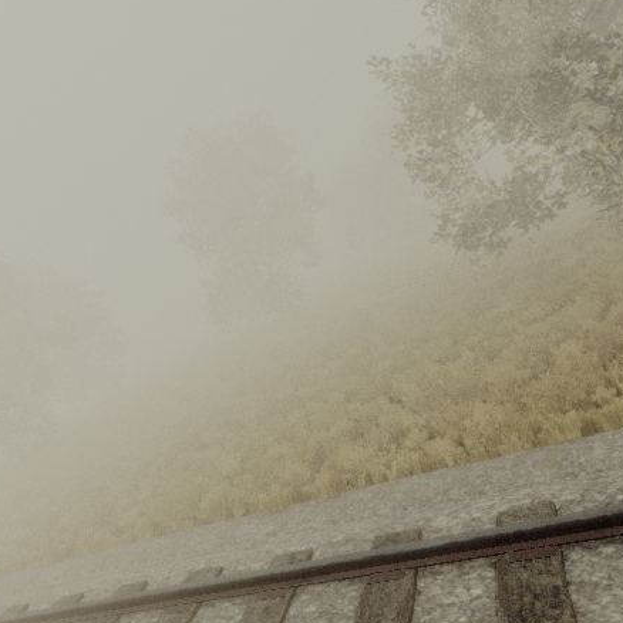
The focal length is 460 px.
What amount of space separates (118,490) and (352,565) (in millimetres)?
10233

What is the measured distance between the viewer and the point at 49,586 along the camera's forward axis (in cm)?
867

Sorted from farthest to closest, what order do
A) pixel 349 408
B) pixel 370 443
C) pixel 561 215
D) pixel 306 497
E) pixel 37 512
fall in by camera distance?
pixel 561 215 → pixel 37 512 → pixel 349 408 → pixel 370 443 → pixel 306 497

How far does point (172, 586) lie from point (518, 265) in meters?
14.3

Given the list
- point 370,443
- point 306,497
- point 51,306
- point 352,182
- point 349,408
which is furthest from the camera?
point 352,182

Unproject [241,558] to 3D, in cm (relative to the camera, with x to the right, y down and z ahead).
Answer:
(-92, 324, 624)

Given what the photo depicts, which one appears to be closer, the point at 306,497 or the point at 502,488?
the point at 502,488

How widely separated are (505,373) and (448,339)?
4.01 m

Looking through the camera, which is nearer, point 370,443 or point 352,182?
point 370,443

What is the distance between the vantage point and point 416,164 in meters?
13.2

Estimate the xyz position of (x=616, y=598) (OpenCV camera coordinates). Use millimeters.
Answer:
(2222, 2068, 3372)

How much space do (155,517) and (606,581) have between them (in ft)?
26.6

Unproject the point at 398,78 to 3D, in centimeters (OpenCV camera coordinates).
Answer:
(257, -684, 1288)

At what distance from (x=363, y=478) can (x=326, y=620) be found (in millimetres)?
2791

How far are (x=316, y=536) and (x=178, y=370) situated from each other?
3136 cm

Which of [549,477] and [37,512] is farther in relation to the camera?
[37,512]

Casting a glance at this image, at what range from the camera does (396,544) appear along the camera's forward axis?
16.3 ft

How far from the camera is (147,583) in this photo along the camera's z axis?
22.1 ft

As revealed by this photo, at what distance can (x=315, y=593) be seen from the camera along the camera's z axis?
16.2 feet

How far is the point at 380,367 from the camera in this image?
11852 mm

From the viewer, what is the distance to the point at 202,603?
5708 mm

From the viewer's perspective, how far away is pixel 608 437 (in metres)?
5.29

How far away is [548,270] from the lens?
12.8m
